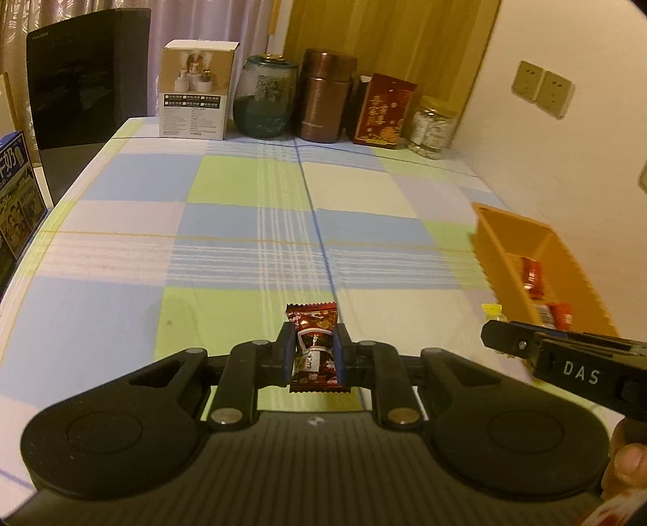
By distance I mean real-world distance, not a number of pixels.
line length the spot at <433, 251> to the spot at <329, 38>: 50.8 centimeters.
Euclidean the spot at <237, 363>–the spot at <87, 129>: 87.8 centimeters.
depth margin the spot at <87, 129> over the spot at <117, 313>: 35.5 centimeters.
the spot at <279, 92> depth (from camera): 52.1 centimeters.
the spot at <329, 38> camera distance: 54.1 centimeters.
the spot at <433, 251> observed depth: 41.6 centimeters.
